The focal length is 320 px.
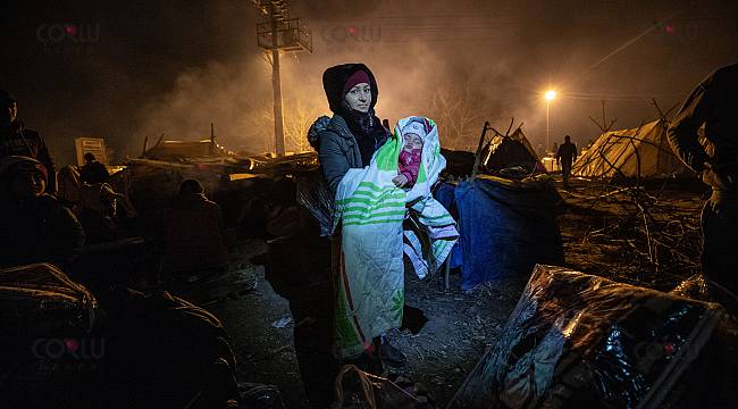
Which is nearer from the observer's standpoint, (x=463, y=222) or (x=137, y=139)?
(x=463, y=222)

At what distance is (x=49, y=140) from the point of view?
3356 centimetres

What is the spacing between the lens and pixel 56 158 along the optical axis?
3378 cm

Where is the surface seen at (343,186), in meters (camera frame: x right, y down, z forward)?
(-0.17, -0.12, 2.13)

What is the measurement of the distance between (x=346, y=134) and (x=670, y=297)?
6.08 ft

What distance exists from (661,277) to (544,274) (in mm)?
3195

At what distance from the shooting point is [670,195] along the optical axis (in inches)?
391

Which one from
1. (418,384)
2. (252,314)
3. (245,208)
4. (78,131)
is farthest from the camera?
(78,131)

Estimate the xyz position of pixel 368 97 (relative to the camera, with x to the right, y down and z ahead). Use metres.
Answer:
(0.00, -0.79, 2.35)

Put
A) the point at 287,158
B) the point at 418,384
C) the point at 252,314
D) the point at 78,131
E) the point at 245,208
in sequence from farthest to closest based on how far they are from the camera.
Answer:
the point at 78,131 > the point at 287,158 > the point at 245,208 > the point at 252,314 > the point at 418,384

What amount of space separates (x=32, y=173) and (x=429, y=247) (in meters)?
3.28

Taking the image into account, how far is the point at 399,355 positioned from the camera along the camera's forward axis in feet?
8.56

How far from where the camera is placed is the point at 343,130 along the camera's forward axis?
226 cm

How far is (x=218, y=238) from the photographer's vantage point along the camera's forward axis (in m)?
4.59

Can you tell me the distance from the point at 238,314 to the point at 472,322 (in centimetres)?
254

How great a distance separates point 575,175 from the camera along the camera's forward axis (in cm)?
1541

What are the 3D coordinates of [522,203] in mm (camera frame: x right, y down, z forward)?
(1943, -7, 4023)

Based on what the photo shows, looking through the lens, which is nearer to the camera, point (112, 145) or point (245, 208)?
point (245, 208)

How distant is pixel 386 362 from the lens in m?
2.55

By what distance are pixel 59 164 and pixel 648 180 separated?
162 ft

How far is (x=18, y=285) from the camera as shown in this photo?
1191 mm

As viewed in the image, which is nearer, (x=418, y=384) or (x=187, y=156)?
(x=418, y=384)

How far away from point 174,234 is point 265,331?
2115mm
